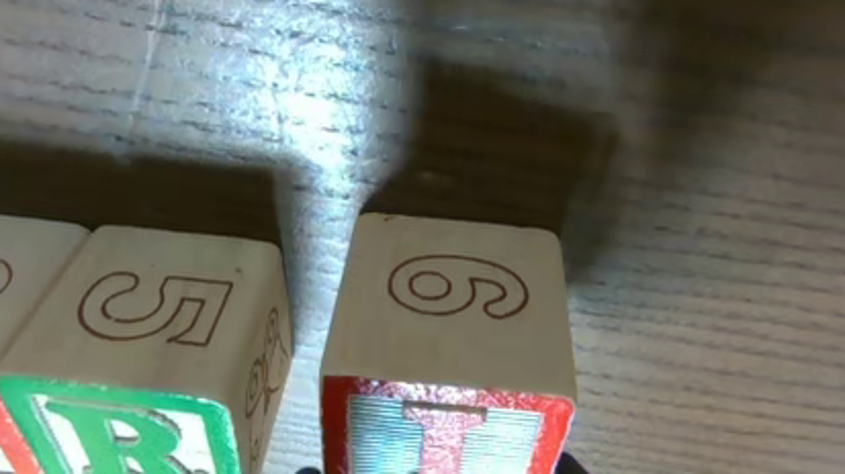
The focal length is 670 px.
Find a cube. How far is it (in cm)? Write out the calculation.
Position in the image: (449, 393)
Edges: (325, 354), (573, 380)
Size in pixels = √((573 − 325)² + (380 − 354)²) = 249 px
True size ≈ 2.9 cm
Distance = focal length × true size / size in pixels = 670 × 2.9 / 249 = 7.8 cm
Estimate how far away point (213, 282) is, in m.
0.095
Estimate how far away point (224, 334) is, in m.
0.089
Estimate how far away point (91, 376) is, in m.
0.082
